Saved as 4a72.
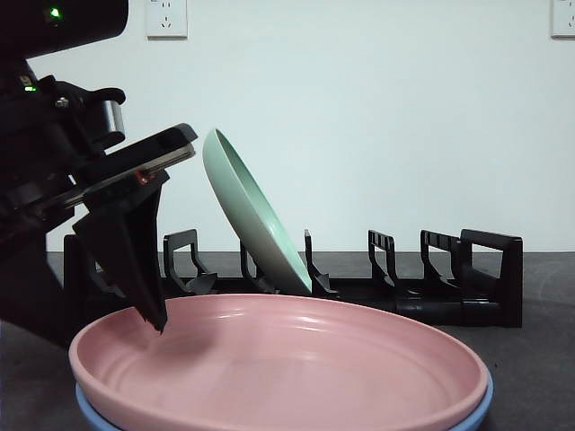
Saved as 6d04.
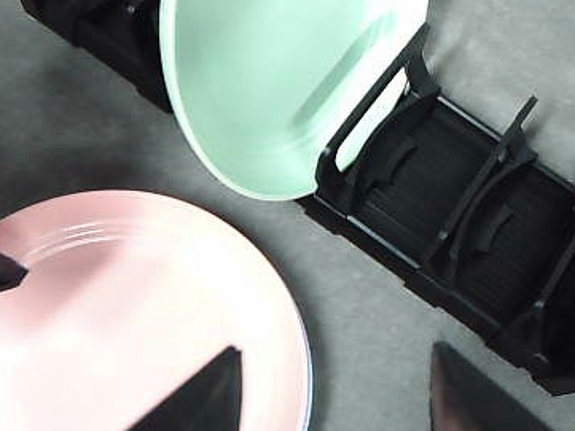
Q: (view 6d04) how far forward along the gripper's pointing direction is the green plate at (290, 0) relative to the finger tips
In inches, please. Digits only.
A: 11.7
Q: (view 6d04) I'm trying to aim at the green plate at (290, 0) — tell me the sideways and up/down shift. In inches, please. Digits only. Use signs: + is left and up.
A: [0.9, 1.2]
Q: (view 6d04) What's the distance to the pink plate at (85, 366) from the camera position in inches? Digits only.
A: 15.2
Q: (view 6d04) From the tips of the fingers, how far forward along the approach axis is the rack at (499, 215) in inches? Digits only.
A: 11.9
